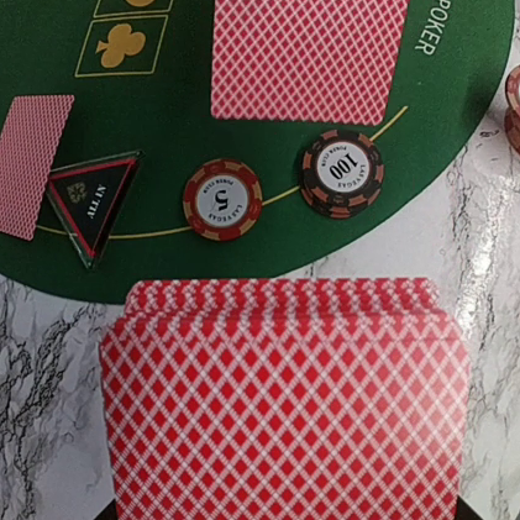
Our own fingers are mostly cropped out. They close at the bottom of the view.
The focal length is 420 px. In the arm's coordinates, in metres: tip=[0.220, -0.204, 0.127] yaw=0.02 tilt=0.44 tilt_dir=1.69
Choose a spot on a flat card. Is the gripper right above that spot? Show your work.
Flat card: pixel (27, 164)
Where the gripper would land: (298, 385)
Offset right in the picture ≈ -0.158 m
Offset up in the picture ≈ 0.126 m
Picture right, in the arm's axes = (cos(yaw), sin(yaw)) = (cos(0.02), sin(0.02)) = (1.000, 0.020)
Picture up, in the arm's axes = (-sin(yaw), cos(yaw)) = (-0.020, 1.000)
Move = offset right * picture right + offset up * picture up = -0.158 * (1.000, 0.020) + 0.126 * (-0.020, 1.000) = (-0.161, 0.123) m
New position = tip + move = (0.220, -0.204) + (-0.161, 0.123) = (0.059, -0.081) m
Distance to move = sqrt((-0.161)^2 + 0.123^2) = 0.203 m
Lined up (within 0.02 m)? 0.203 >= 0.02, so no
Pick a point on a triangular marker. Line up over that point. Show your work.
Triangular marker: pixel (94, 199)
Where the gripper would land: (298, 385)
Offset right in the picture ≈ -0.110 m
Offset up in the picture ≈ 0.101 m
Picture right, in the arm's axes = (cos(yaw), sin(yaw)) = (cos(0.02), sin(0.02)) = (1.000, 0.020)
Picture up, in the arm's axes = (-sin(yaw), cos(yaw)) = (-0.020, 1.000)
Move = offset right * picture right + offset up * picture up = -0.110 * (1.000, 0.020) + 0.101 * (-0.020, 1.000) = (-0.112, 0.099) m
New position = tip + move = (0.220, -0.204) + (-0.112, 0.099) = (0.108, -0.105) m
Distance to move = sqrt((-0.112)^2 + 0.099^2) = 0.149 m
Lined up already (within 0.02 m)? 0.149 >= 0.02, so no
